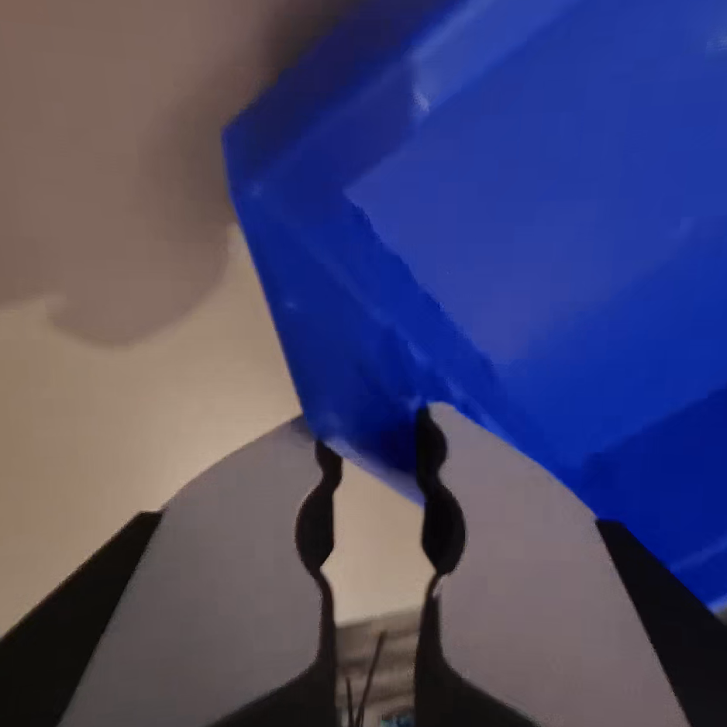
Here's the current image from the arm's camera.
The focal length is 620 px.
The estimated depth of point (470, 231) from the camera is 21.0 centimeters.
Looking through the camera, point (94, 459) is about 24.6 centimeters away.
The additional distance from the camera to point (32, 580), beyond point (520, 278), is 5.9 centimeters.
